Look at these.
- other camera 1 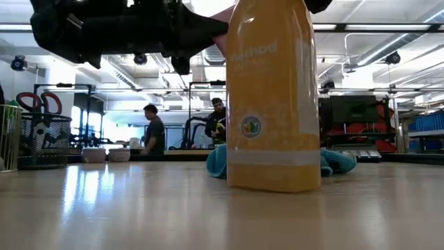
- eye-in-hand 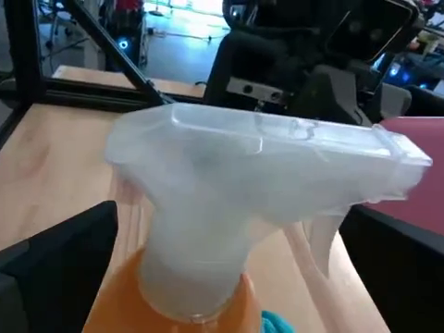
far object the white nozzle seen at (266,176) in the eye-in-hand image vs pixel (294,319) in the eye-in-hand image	Pixel (294,319) in the eye-in-hand image.
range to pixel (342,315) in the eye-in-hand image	0.332m.
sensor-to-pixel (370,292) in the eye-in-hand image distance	0.093m.
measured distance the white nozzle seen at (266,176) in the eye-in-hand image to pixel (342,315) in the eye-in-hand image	0.331m.
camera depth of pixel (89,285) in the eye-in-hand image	0.084m.
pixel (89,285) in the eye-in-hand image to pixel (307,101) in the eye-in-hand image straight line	0.166m.
